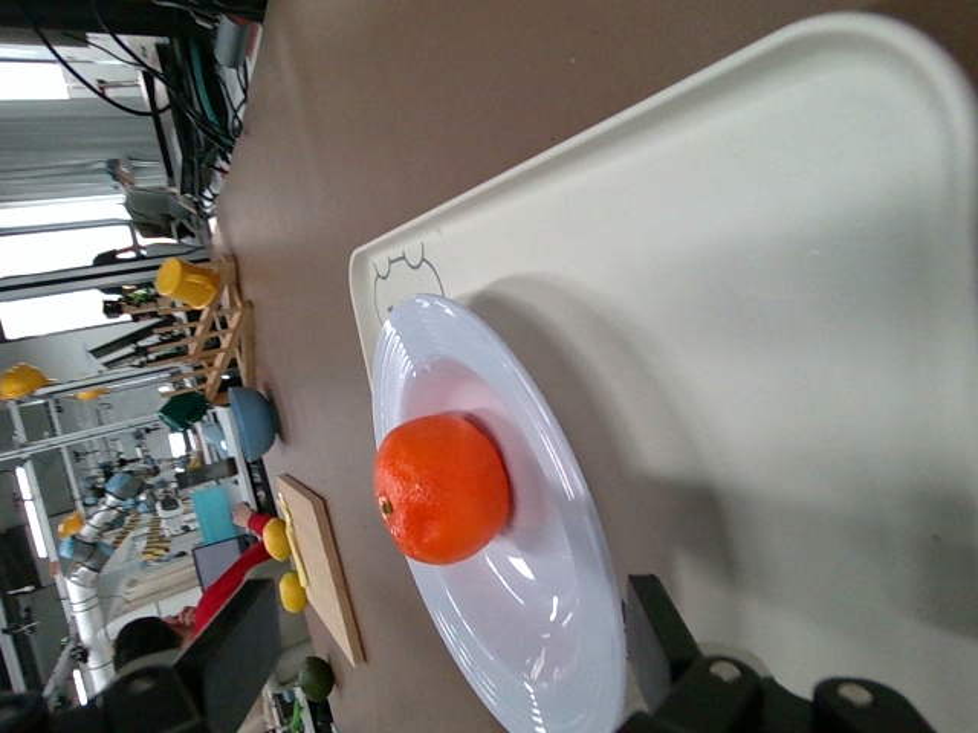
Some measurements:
30 mm wide hole, the orange at (439, 472) pass or not
Write 1 for yes and 0 for no. 0
Tell me: the plate at (524, 611) or the wooden cutting board, which is nearer the camera? Comparing the plate at (524, 611) with the wooden cutting board, the nearer to the camera is the plate.
What's the distance from my viewpoint to the orange at (439, 472), in millimetres? The estimated depth of the orange at (439, 472) from the camera is 280 mm.
